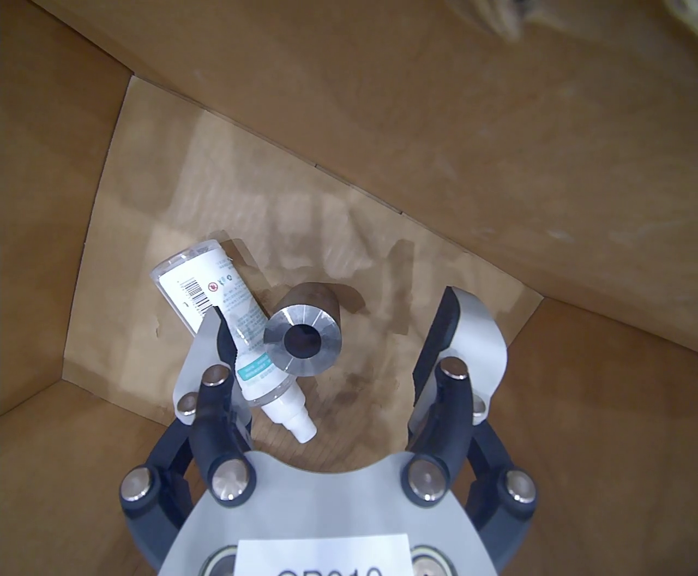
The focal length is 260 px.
**Question:** For this image, is the white spray bottle located at (204, 288) less than 10 inches away from the camera? Yes or no?
**Answer:** Yes.

**Question:** depth from camera for the short metal cylinder located at (302, 341)
Answer in inches. No need to be exact.
**Answer:** 5 inches.

**Question:** distance camera the surface at (286, 364)
Answer in inches. No need to be exact.
**Answer:** 5 inches.

**Question:** From the short metal cylinder located at (302, 341), how far is the white spray bottle located at (204, 288), in inches? No need to be exact.
**Answer:** 2 inches.

**Question:** At what distance from the camera does the surface at (542, 474) appear, in inches? No need to be exact.
**Answer:** 5 inches.

**Question:** Need to know if the surface at (518, 289) is further from the camera than the surface at (207, 297). Yes or no?
**Answer:** Yes.

**Question:** As seen in the photo, which lies farther from the camera: the surface at (71, 280) or the surface at (197, 407)?
**Answer:** The surface at (71, 280).

**Question:** I'm checking: the surface at (550, 307) further than 3.4 inches from the camera? Yes or no?
**Answer:** Yes.

